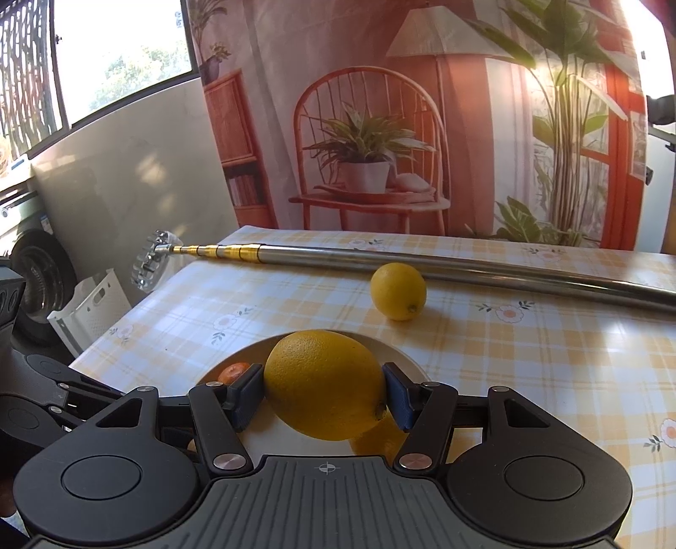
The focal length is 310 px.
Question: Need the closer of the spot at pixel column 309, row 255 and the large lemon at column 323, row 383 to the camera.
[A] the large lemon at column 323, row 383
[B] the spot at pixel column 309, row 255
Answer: [A]

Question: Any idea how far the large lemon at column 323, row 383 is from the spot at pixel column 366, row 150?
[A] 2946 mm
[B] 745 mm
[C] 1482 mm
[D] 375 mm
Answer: [B]

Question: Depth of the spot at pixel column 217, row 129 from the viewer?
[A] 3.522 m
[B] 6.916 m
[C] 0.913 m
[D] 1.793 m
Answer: [C]

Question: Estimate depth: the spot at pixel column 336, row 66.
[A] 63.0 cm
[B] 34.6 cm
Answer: [A]

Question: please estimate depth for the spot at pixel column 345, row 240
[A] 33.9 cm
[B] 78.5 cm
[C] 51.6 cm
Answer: [C]

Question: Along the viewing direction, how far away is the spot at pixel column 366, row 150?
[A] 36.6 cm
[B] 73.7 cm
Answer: [B]

